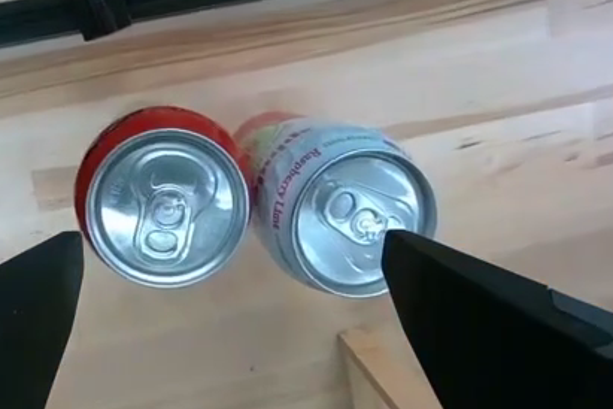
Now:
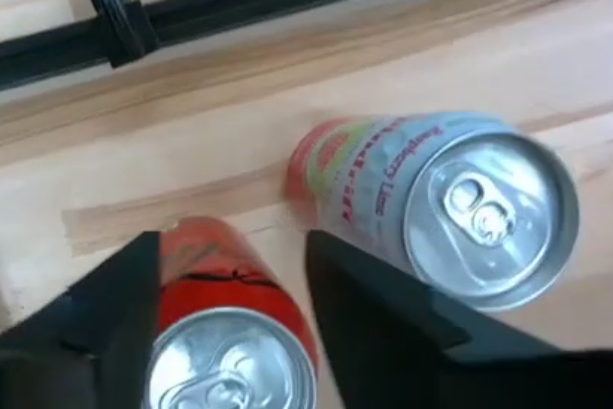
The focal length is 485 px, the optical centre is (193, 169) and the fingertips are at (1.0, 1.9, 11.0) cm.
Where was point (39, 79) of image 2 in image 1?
[14, 45]
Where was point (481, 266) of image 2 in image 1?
[360, 258]
